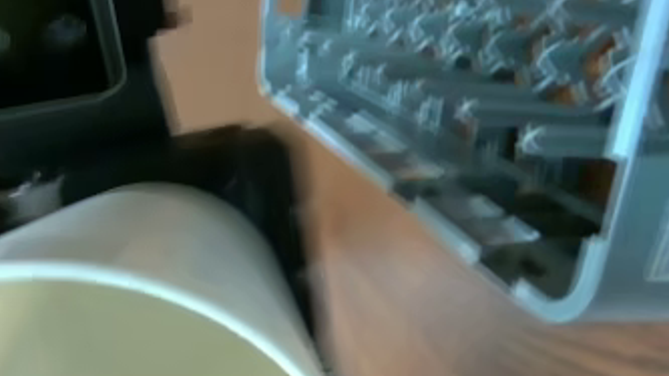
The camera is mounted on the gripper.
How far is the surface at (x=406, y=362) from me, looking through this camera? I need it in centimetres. About 57.1 centimetres.
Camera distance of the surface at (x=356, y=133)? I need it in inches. About 18.8 inches.
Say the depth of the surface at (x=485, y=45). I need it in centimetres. About 43.7 centimetres.
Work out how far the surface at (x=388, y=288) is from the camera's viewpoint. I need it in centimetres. About 60.9 centimetres.
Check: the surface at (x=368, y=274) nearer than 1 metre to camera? Yes.
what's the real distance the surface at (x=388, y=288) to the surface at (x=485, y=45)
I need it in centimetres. About 26.1 centimetres.
